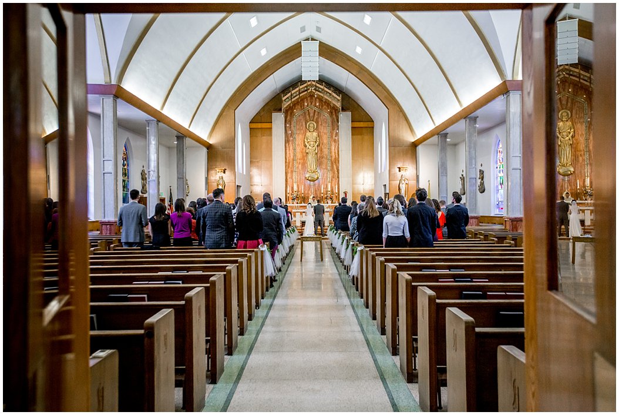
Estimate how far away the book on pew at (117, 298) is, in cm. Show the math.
Edges: (107, 298), (128, 298)
Physical span: about 14.2 cm
Apparent span = 128 - 107 = 21 px
Focal length: about 490 px
Depth = focal length * physical span / apparent span = 490 * 14.2 / 21 = 331.3 cm
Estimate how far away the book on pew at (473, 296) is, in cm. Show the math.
Edges: (460, 295), (486, 295)
Physical span: about 17.3 cm
Apparent span = 486 - 460 = 26 px
Depth = focal length * physical span / apparent span = 490 * 17.3 / 26 = 326.0 cm
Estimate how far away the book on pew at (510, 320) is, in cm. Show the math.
Edges: (496, 319), (524, 319)
Physical span: about 15.8 cm
Apparent span = 524 - 496 = 28 px
Depth = focal length * physical span / apparent span = 490 * 15.8 / 28 = 276.5 cm
